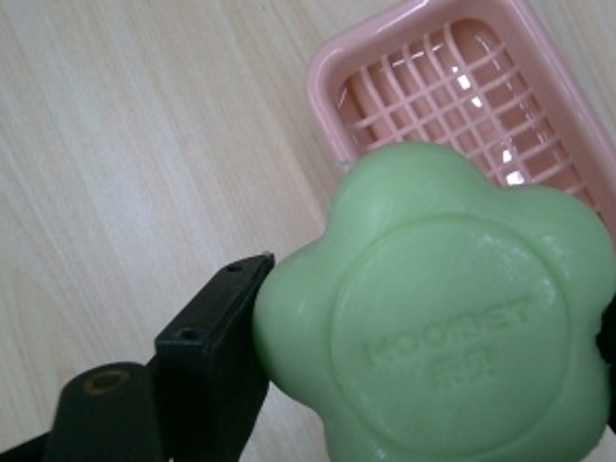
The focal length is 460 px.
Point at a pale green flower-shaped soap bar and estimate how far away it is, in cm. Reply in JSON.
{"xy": [427, 318], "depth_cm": 6.9}
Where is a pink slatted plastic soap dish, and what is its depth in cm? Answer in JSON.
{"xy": [445, 74], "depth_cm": 17.1}
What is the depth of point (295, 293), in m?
0.07
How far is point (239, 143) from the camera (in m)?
0.18
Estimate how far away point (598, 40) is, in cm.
18.7
